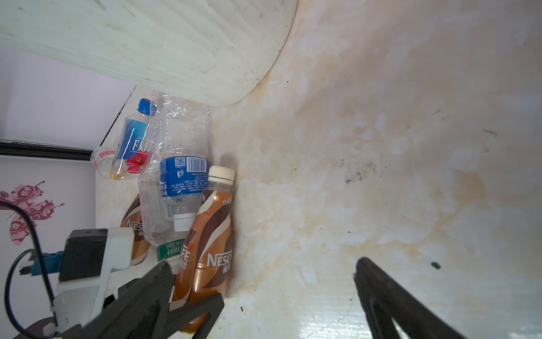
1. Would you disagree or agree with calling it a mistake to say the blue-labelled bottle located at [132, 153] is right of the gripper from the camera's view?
agree
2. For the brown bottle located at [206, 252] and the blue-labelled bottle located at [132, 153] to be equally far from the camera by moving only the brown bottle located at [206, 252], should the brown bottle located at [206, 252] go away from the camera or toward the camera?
away from the camera
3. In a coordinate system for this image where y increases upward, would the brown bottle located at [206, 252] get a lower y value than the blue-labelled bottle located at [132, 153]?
yes
